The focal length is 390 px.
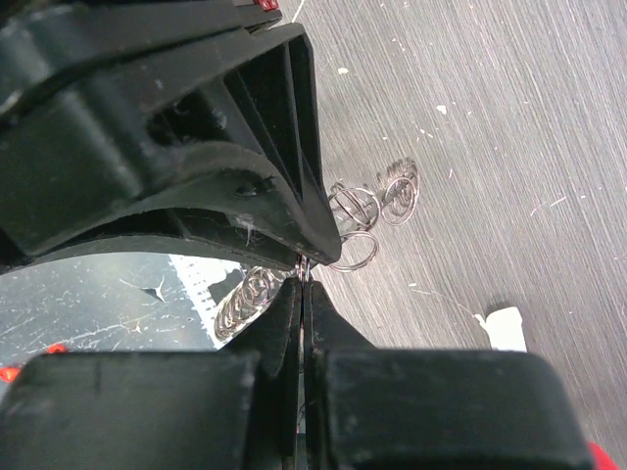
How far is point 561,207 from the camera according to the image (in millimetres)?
394

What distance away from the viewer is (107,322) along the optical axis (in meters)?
0.447

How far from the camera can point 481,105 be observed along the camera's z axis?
0.382 meters

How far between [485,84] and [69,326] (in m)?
0.530

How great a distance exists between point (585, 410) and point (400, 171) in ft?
1.128

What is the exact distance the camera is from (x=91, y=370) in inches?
1.33

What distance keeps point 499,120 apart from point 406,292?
7.86 inches

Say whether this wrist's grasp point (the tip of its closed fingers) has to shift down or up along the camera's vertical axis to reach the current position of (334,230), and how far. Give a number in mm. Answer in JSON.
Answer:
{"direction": "up", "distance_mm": 21}

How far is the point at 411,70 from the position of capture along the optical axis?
38.1cm

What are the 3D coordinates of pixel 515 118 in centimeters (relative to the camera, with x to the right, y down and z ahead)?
(20.8, -12.1, 38.2)

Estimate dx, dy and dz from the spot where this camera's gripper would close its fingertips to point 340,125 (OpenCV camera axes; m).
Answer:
(0.035, -0.135, 0.245)

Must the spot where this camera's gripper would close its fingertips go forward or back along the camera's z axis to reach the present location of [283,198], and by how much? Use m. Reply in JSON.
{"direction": "back", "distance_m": 0.058}

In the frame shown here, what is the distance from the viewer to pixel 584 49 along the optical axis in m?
0.367

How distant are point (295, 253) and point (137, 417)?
118 mm

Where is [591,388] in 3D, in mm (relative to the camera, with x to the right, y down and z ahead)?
(316, 166, 425)

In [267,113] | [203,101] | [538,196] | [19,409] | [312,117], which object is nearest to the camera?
[19,409]

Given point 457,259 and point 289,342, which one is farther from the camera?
point 457,259

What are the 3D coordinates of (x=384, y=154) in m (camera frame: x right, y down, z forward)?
(0.079, -0.088, 0.397)

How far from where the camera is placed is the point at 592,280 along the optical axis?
40.5 centimetres

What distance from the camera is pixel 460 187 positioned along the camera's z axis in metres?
0.397

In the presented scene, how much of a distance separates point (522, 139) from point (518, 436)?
1.389 feet

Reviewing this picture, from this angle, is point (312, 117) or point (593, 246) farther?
point (593, 246)

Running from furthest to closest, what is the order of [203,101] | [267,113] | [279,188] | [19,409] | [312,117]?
[312,117] > [267,113] > [279,188] > [203,101] > [19,409]

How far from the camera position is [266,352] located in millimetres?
78

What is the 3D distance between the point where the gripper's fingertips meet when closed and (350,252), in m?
0.271

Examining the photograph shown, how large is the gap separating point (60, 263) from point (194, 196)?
0.453 metres

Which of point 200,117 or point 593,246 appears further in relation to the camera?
point 593,246
